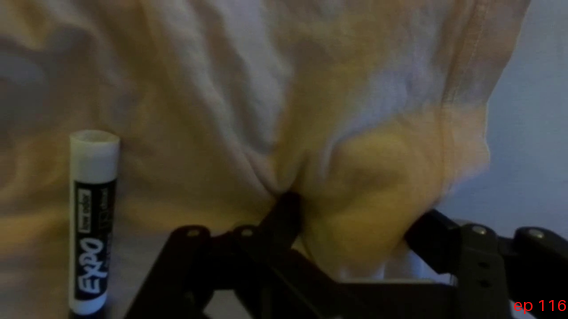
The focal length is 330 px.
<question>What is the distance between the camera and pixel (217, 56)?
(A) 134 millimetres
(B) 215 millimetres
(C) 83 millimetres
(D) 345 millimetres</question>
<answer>(A)</answer>
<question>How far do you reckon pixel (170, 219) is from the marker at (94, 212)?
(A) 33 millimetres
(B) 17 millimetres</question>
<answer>(A)</answer>
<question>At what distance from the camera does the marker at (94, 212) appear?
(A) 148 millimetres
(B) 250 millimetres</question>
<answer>(A)</answer>
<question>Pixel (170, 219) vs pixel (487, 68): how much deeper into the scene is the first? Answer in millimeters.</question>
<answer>24 millimetres</answer>
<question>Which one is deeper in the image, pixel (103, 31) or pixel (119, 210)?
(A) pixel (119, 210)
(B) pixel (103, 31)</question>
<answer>(A)</answer>
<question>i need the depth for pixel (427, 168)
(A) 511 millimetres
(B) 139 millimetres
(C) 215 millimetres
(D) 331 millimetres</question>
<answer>(B)</answer>
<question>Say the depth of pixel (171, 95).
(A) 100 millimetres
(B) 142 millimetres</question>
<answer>(B)</answer>
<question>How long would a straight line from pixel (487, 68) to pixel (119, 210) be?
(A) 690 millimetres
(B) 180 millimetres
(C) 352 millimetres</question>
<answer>(B)</answer>
